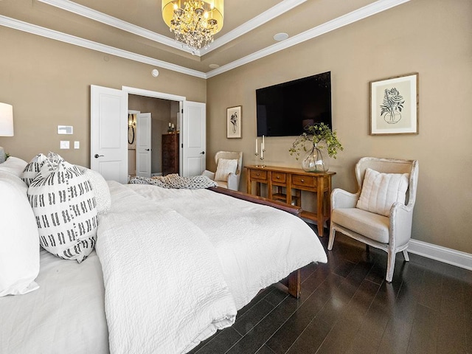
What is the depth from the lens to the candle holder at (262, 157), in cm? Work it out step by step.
Edge pixels: (261, 146), (261, 167)
Physical span across the view ≈ 38.3 cm
Span in the image = 167 − 146 = 21 px
Focal length ≈ 230 px
Distance = focal length × physical span ÷ span in the image = 230 × 38.3 ÷ 21 = 419.5 cm
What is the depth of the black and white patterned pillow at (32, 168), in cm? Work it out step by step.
Edge pixels: (43, 153), (23, 181)
Physical span across the view ≈ 19.9 cm
Span in the image = √((43 − 23)² + (181 − 153)²) = 34 px
Distance = focal length × physical span ÷ span in the image = 230 × 19.9 ÷ 34 = 134.6 cm
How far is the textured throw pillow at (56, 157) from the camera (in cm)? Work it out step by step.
Edge pixels: (47, 154), (64, 161)
Physical span across the view ≈ 12.1 cm
Span in the image = √((64 − 47)² + (161 − 154)²) = 18 px
Distance = focal length × physical span ÷ span in the image = 230 × 12.1 ÷ 18 = 154.6 cm
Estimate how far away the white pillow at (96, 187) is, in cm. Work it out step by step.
Edge pixels: (79, 165), (101, 214)
Physical span across the view ≈ 30.7 cm
Span in the image = √((101 − 79)² + (214 − 165)²) = 54 px
Distance = focal length × physical span ÷ span in the image = 230 × 30.7 ÷ 54 = 130.8 cm
